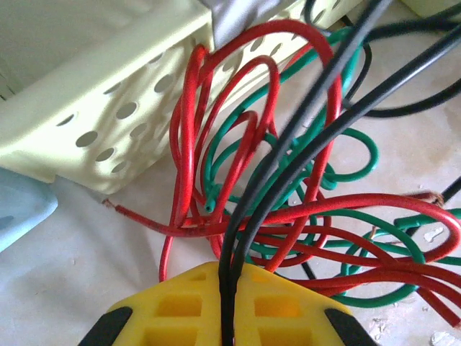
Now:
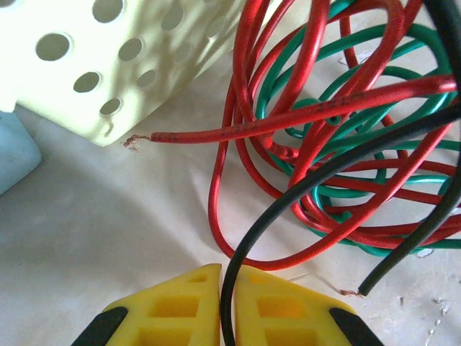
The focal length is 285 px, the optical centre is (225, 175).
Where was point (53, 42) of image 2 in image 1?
[87, 136]
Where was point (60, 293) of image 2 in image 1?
[70, 320]
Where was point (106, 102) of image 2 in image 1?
[116, 165]
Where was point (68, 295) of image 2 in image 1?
[76, 321]
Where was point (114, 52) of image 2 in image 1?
[126, 134]
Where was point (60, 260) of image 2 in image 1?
[71, 291]
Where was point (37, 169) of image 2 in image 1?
[51, 213]
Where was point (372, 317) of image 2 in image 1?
hidden
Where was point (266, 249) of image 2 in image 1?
hidden
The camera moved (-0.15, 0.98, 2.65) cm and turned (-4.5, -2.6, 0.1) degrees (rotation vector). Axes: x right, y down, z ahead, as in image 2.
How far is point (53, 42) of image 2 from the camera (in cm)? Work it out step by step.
Match in image 1: (87, 136)
Lens distortion: small
Corrected for the turn = (87, 136) rotated by (4.5, 2.6, -0.1) degrees = (101, 114)
Shift in y = 114 - 42 = 72 px
Pixels from centre = 114 - 175 = -61 px
Depth = (focal length * move down - pixels from centre * move ahead) / shift = (285 * 0.98 - (-61) * 2.65) / 72 = (279.3 - (-161.65)) / 72 = 440.95 / 72 = 6.1 cm
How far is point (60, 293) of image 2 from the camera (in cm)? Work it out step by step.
Match in image 1: (70, 320)
Lens distortion: small
Corrected for the turn = (70, 320) rotated by (4.5, 2.6, -0.1) degrees = (92, 290)
Shift in x = 92 - 60 = 32 px
Pixels from centre = 92 - 225 = -133 px
Depth = (focal length * move right - pixels from centre * move ahead) / shift = (285 * (-0.15) - (-133) * 2.65) / 32 = (-42.75 - (-352.45)) / 32 = 309.7 / 32 = 9.7 cm
